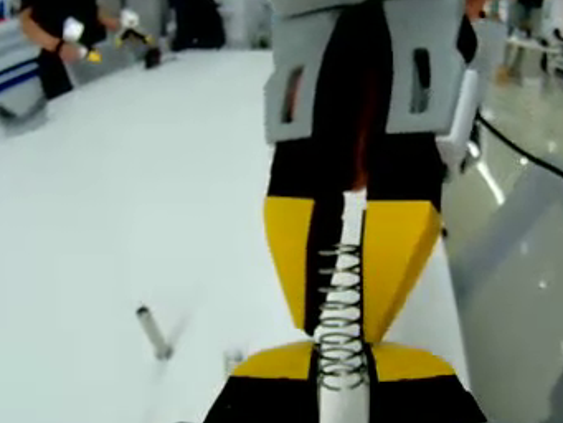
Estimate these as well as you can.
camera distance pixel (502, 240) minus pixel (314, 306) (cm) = 18.4
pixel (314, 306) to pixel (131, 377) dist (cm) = 22.6
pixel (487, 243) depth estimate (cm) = 31.5
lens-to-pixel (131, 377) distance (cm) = 25.5
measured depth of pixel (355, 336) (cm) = 11.2
